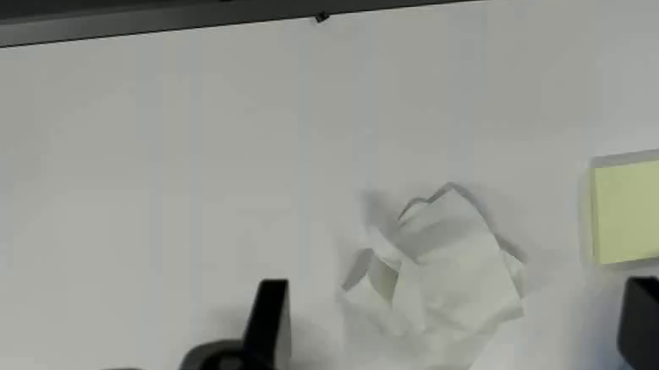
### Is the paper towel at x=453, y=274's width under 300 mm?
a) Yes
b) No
a

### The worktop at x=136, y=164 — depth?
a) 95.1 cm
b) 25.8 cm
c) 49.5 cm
c

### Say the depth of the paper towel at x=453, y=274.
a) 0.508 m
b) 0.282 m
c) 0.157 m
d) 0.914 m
a

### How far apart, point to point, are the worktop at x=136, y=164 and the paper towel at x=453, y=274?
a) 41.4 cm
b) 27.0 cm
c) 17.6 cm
b

